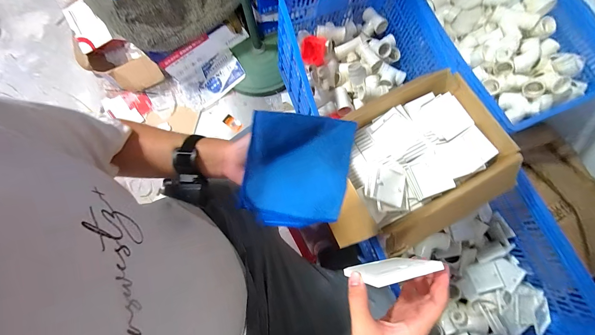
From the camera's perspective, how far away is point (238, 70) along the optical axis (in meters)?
1.228

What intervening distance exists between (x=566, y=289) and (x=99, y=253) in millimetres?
1108

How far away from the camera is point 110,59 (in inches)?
47.00

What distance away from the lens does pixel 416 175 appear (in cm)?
61.2

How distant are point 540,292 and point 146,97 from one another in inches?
66.75

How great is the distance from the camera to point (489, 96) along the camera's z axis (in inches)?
32.79

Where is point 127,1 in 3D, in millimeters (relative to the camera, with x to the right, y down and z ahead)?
(-576, -561, 867)

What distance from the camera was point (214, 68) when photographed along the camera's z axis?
4.012 feet

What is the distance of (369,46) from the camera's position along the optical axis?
3.332ft

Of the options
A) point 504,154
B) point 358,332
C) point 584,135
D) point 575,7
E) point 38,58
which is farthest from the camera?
point 38,58

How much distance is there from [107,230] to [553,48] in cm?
129.8

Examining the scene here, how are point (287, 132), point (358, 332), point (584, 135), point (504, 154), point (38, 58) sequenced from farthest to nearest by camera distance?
point (38, 58)
point (584, 135)
point (504, 154)
point (287, 132)
point (358, 332)

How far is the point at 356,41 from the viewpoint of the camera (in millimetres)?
1033

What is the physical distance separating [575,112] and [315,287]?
1206 mm

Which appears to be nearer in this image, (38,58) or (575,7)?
(575,7)

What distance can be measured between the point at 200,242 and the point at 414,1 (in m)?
1.089

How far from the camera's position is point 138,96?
3.997 feet

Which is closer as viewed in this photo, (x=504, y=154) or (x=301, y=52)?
(x=504, y=154)

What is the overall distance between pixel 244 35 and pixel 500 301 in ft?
4.718

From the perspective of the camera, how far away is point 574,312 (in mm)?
717

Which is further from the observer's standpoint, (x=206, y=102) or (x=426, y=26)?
(x=206, y=102)

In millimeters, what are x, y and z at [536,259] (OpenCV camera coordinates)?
(738, 284, 793)

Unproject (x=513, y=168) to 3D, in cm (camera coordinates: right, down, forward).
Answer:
(46.7, 0.1, 55.3)
